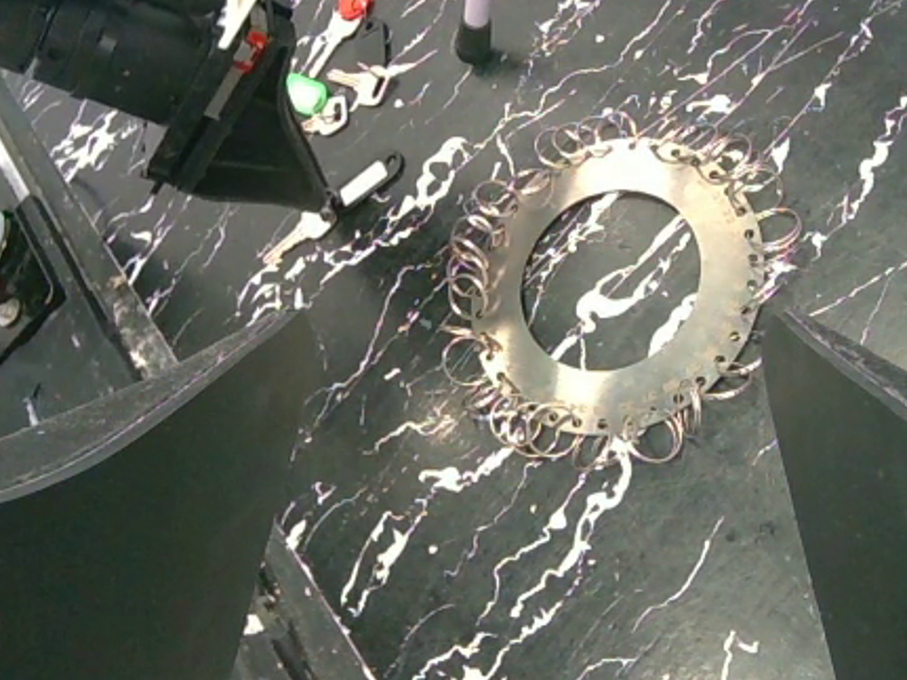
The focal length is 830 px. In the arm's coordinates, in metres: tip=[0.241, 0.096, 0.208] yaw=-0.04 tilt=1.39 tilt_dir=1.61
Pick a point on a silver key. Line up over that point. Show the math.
Silver key: pixel (312, 228)
Spot straight below the gripper: (759, 511)
Offset right in the picture ≈ -0.232 m
Offset up in the picture ≈ 0.170 m
Picture right, in the arm's axes = (cos(yaw), sin(yaw)) = (cos(-0.04), sin(-0.04)) = (0.999, -0.040)
Picture up, in the arm's axes = (-sin(yaw), cos(yaw)) = (0.040, 0.999)
Move = offset right × picture right + offset up × picture up = -0.232 × (0.999, -0.040) + 0.170 × (0.040, 0.999) = (-0.225, 0.179) m
Target = tip + move = (0.241, 0.096) + (-0.225, 0.179) = (0.016, 0.275) m
Length of the move = √((-0.225)² + 0.179²) = 0.288 m
Lined up before the move (within 0.02 m)? 0.288 ≥ 0.02, so no
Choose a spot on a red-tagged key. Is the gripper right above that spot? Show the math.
Red-tagged key: pixel (354, 7)
Spot straight below the gripper: (759, 511)
Offset right in the picture ≈ -0.216 m
Offset up in the picture ≈ 0.323 m
Picture right, in the arm's axes = (cos(yaw), sin(yaw)) = (cos(-0.04), sin(-0.04)) = (0.999, -0.040)
Picture up, in the arm's axes = (-sin(yaw), cos(yaw)) = (0.040, 0.999)
Move = offset right × picture right + offset up × picture up = -0.216 × (0.999, -0.040) + 0.323 × (0.040, 0.999) = (-0.203, 0.331) m
Target = tip + move = (0.241, 0.096) + (-0.203, 0.331) = (0.038, 0.427) m
Length of the move = √((-0.203)² + 0.331²) = 0.388 m
Lined up (within 0.02 m)? 0.388 ≥ 0.02, so no
